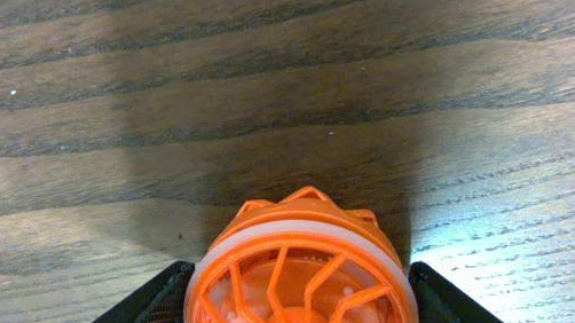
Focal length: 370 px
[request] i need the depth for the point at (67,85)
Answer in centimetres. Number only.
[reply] 9.2
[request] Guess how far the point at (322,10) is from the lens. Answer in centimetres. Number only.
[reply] 8.2
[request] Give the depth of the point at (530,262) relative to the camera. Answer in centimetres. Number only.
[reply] 9.6
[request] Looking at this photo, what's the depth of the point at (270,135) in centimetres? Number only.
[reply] 9.2
